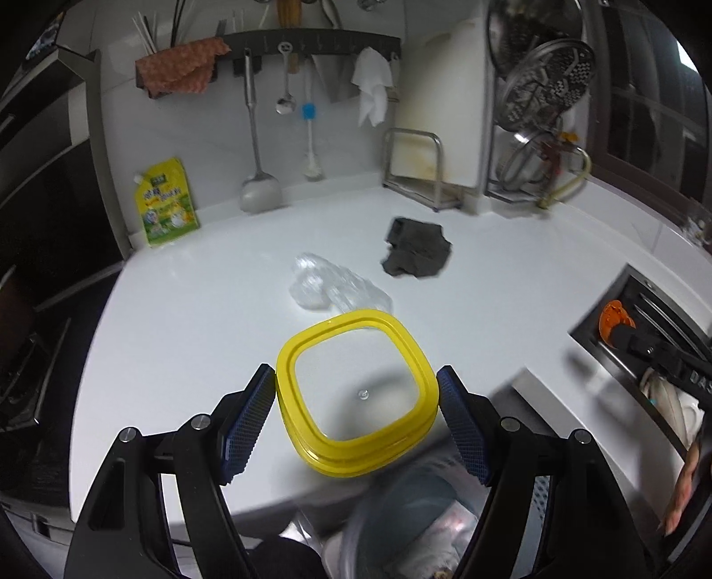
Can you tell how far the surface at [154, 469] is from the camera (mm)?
55 mm
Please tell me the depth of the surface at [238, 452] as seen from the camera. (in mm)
71 mm
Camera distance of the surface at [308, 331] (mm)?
123 mm
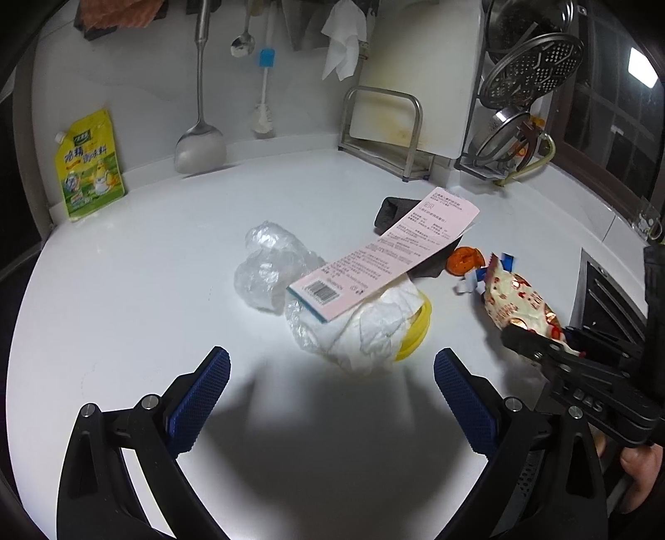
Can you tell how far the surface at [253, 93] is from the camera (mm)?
382 mm
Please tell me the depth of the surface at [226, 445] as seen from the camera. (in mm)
117 mm
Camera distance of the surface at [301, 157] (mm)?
497 mm
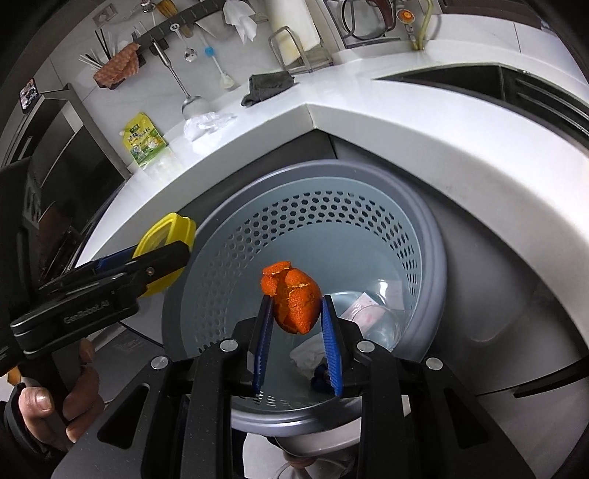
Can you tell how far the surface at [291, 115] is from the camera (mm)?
231 mm
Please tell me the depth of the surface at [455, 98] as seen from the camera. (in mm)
118 mm
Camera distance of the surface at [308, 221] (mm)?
311 mm
